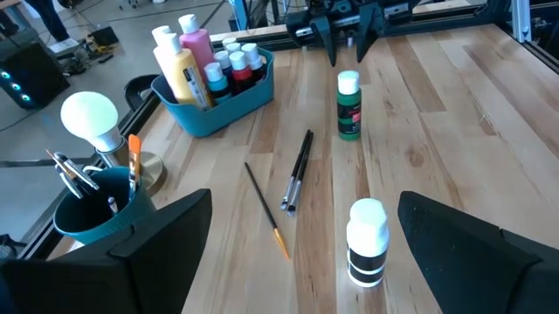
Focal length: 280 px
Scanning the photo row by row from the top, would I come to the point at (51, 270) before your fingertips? No.
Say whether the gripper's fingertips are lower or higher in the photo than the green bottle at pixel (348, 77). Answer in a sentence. In the photo, the gripper's fingertips appear lower than the green bottle at pixel (348, 77).
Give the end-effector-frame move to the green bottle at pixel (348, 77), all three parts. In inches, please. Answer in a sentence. Move the gripper 2.9 inches right, 1.2 inches up and 11.0 inches forward.
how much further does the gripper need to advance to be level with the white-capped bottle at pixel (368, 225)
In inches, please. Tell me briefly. About 3.2 inches along the axis.
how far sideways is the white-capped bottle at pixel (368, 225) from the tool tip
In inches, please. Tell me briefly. Something like 2.1 inches right.
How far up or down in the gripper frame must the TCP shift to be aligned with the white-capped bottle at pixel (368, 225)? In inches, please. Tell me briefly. 2.4 inches down in the tool frame.
